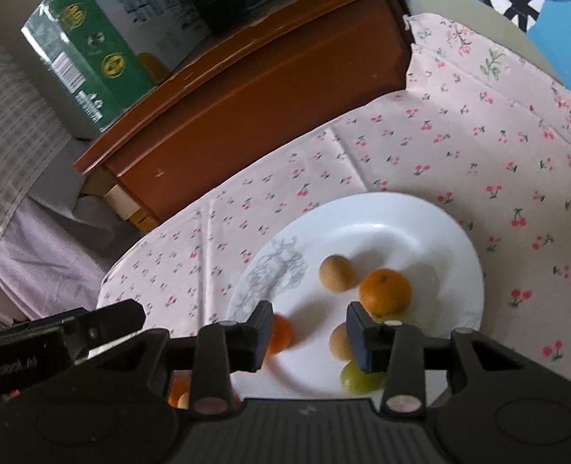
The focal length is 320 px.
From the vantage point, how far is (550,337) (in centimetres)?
13.8

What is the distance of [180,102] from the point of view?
359 millimetres

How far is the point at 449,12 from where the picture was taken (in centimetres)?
22.8

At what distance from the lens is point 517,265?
0.586ft

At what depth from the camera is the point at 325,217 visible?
0.954ft

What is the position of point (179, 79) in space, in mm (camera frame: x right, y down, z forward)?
(-122, -171, 329)

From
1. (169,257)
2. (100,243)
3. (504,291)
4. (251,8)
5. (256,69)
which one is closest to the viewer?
(504,291)

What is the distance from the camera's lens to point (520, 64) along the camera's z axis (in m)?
0.169

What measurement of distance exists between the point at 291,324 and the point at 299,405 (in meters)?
0.193

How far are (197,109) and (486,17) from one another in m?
0.324

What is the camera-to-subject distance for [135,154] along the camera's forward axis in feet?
1.313

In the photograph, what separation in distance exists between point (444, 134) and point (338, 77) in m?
0.150

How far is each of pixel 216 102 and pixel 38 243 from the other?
1.560 ft

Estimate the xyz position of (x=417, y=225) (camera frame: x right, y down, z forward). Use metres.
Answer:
(0.099, -0.005, 0.234)

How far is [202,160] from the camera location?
423 millimetres

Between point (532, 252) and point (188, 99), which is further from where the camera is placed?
point (188, 99)

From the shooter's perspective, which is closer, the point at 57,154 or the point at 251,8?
the point at 251,8

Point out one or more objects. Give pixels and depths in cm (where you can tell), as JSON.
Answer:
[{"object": "white plate", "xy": [399, 218], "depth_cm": 24.7}, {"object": "brown wooden cabinet", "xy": [258, 90], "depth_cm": 36.5}, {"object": "green box", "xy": [91, 55], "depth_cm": 29.2}, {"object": "green grape", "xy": [357, 379]}]
